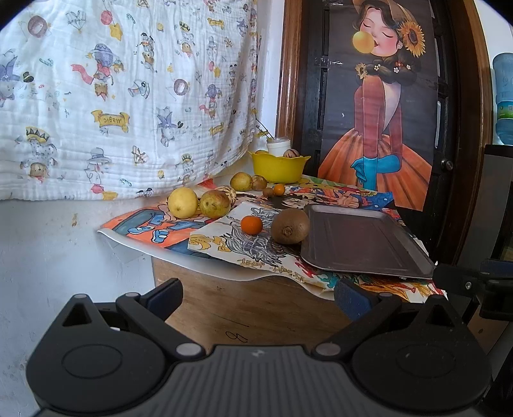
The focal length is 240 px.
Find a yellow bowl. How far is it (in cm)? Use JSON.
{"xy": [278, 170], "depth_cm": 73.2}
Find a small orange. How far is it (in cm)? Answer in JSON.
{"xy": [252, 225], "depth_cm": 34.7}
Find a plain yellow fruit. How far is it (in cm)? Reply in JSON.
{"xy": [182, 201], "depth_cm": 37.4}
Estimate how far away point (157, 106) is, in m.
0.344
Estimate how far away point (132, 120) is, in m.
0.305
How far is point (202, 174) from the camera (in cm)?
53.1
